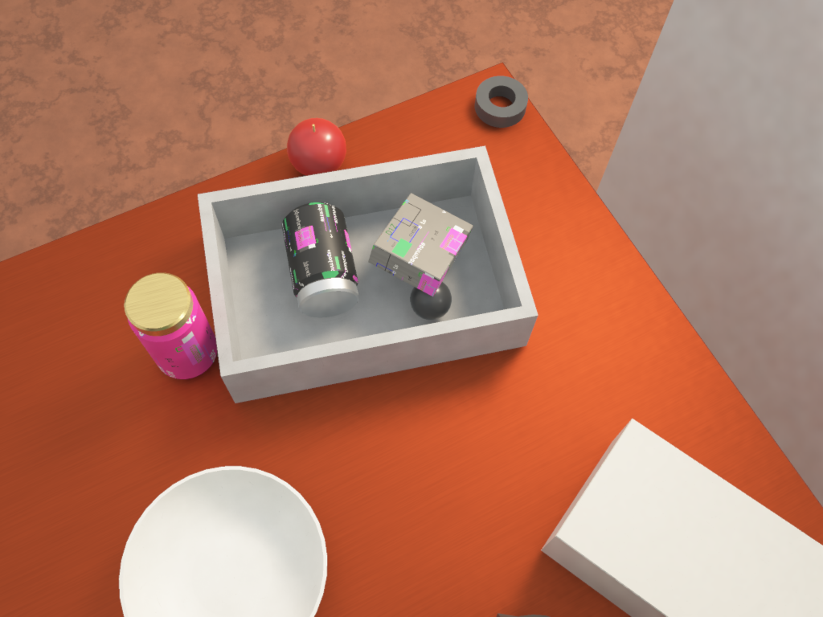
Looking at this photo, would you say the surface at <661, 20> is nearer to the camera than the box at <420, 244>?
no
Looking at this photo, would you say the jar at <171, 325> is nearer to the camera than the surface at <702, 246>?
yes
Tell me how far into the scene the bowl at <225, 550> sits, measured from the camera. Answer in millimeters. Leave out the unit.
749
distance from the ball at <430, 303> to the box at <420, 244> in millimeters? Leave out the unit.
59
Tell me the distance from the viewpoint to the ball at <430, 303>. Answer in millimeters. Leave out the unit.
819
